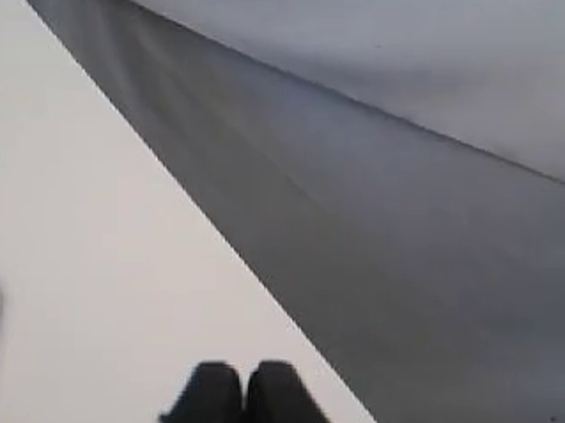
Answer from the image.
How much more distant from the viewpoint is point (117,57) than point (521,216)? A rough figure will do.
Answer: The extra depth of point (117,57) over point (521,216) is 0.2 meters.
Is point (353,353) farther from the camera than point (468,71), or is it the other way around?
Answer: Of point (353,353) and point (468,71), the camera is farther from point (353,353).
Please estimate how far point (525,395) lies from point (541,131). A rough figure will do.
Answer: In the real scene, point (525,395) and point (541,131) are separated by 0.4 meters, point to point.
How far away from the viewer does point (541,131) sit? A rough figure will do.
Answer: In camera coordinates, point (541,131) has a depth of 1.2 meters.
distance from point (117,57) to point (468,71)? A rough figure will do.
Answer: Straight-line distance, point (117,57) to point (468,71): 0.6 meters.
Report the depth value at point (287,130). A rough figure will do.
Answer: The image puts point (287,130) at a depth of 1.4 meters.
